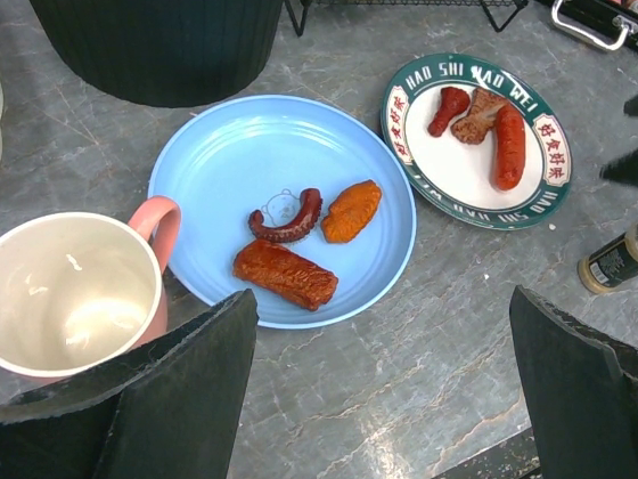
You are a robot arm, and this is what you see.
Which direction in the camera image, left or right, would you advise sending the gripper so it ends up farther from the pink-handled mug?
right
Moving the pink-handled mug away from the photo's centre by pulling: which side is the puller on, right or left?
left
